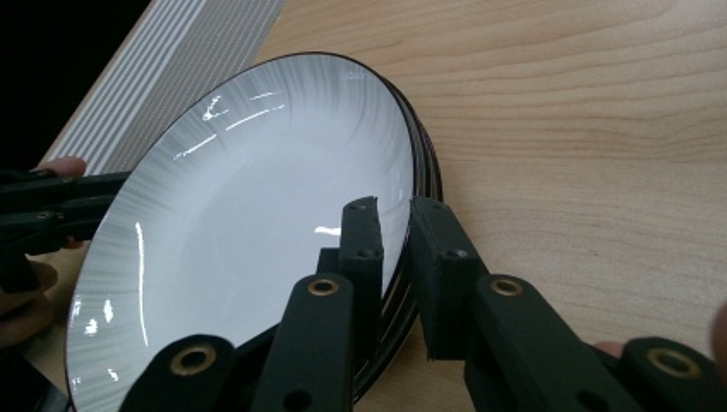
Tell me how far into the scene the spot at pixel column 374, row 139 sits, measured from the camera.
Answer: Roughly 6.0 inches.
Straight-line distance, the spot at pixel column 374, row 139 to the spot at pixel column 606, row 302?
Answer: Close to 3.9 inches.
Where along the depth axis is the spot at pixel column 348, row 126, counting from the camera?
Answer: It's roughly 6.6 inches from the lens.
which one is more distant the spot at pixel column 144, row 90 or the spot at pixel column 240, row 114
Answer: The spot at pixel column 144, row 90 is the farther one.
Is the spot at pixel column 316, row 121 more distant from the camera than 4.5 inches?
Answer: yes
